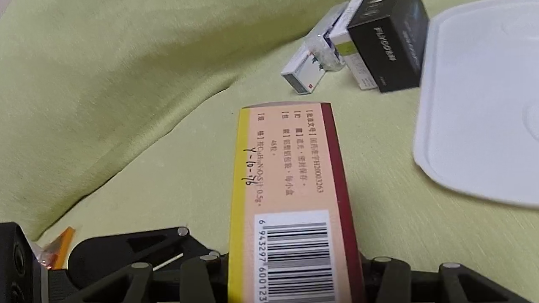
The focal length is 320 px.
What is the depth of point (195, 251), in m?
0.20
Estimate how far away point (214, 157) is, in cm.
39.3
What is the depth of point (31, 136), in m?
0.47
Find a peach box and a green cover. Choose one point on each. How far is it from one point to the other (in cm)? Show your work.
Peach box: pixel (291, 202), depth: about 9.6 cm
Green cover: pixel (175, 25), depth: about 45.0 cm
Offset across the image: about 30.9 cm
Depth offset = 45.0 - 9.6 = 35.4 cm
Distance = sqrt(offset across the image^2 + depth offset^2) = sqrt(30.9^2 + 35.4^2) = 47.0 cm
